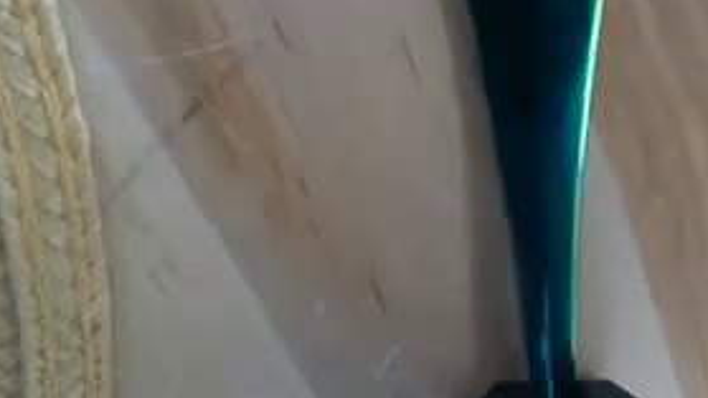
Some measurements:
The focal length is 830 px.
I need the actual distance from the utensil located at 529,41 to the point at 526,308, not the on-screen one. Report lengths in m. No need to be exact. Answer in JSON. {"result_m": 0.03}
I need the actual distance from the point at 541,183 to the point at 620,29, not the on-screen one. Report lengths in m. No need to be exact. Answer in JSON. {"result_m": 0.02}
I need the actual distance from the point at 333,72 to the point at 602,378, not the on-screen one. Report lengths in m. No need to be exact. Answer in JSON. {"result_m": 0.05}
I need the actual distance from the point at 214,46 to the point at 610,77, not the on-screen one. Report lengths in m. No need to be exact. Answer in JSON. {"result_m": 0.04}
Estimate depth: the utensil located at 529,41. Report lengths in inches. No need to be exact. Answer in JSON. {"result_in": 3}
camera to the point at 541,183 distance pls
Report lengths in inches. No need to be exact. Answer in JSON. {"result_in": 4}
